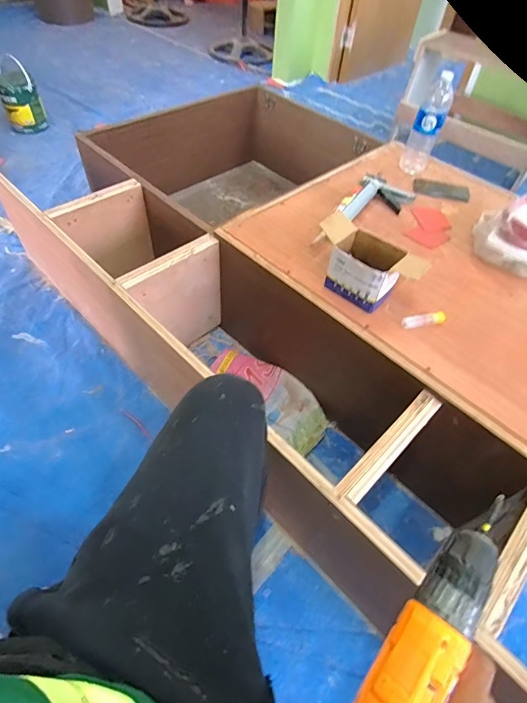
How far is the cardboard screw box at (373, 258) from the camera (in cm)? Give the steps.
Edges: (321, 222), (420, 278)
Physical span: about 23.5 cm
Apparent span = sqrt((420 - 321)^2 + (278 - 222)^2) = 114 px
Focal length: about 390 px
Depth = focal length * physical span / apparent span = 390 * 23.5 / 114 = 80.4 cm
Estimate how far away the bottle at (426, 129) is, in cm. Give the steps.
Edges: (450, 70), (406, 173)
Physical span: about 31.6 cm
Apparent span = sqrt((450 - 406)^2 + (173 - 70)^2) = 112 px
Depth = focal length * physical span / apparent span = 390 * 31.6 / 112 = 110.0 cm
